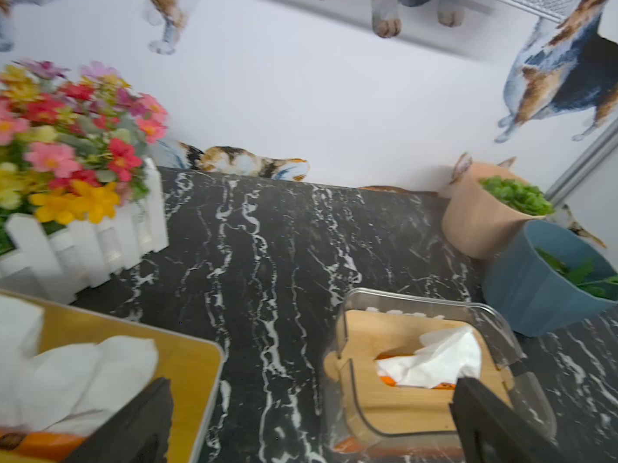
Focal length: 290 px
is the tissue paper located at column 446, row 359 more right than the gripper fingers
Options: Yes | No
Yes
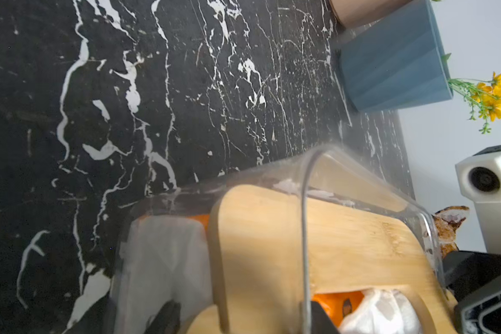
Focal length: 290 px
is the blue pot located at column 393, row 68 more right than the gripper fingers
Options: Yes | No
Yes
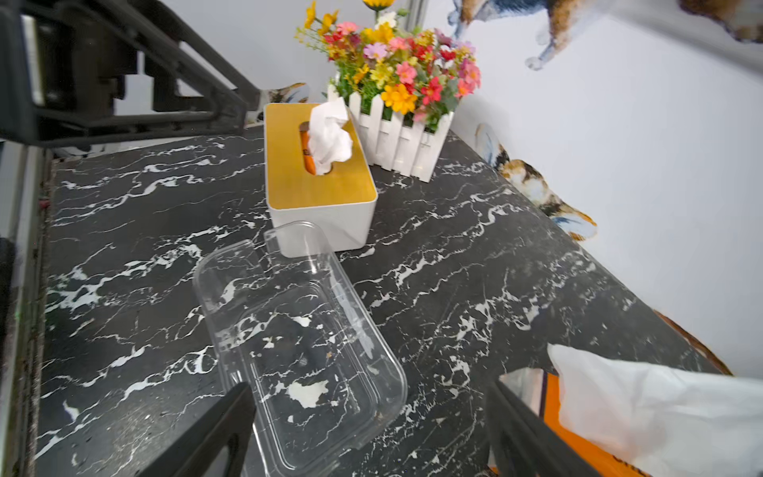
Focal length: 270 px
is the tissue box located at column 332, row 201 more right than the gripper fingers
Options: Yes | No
No
